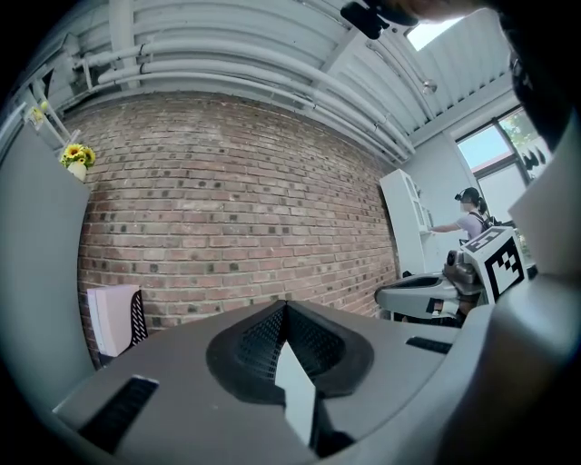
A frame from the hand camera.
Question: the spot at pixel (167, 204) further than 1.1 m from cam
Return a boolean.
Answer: False

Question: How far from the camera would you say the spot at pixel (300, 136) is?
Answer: It's 104 cm away.

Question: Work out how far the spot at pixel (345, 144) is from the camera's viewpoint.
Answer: The spot at pixel (345, 144) sits about 137 cm away.

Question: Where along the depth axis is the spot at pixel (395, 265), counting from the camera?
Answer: 122 cm or so.

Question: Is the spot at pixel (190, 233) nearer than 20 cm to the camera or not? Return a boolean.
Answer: False

